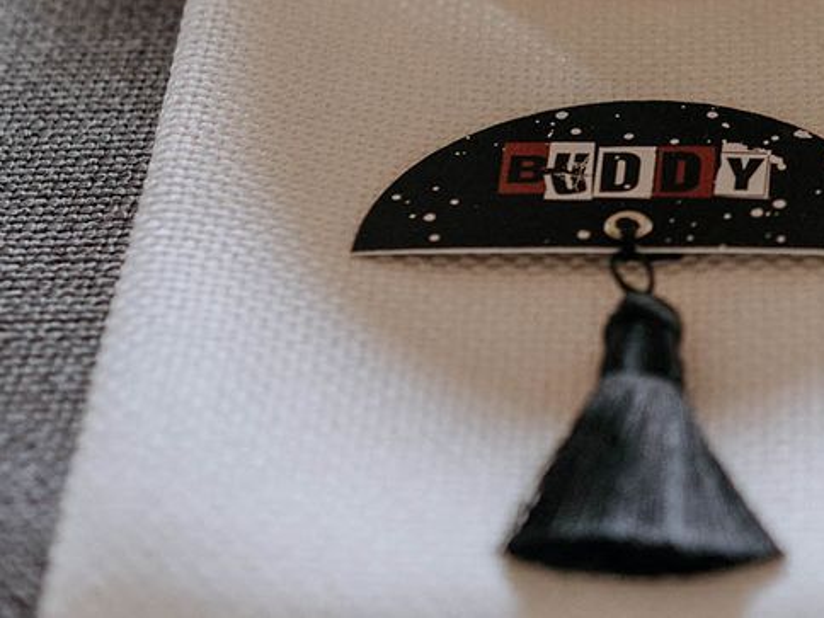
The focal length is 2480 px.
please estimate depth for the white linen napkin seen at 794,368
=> 0.418 meters
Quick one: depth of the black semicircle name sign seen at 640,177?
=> 0.446 meters
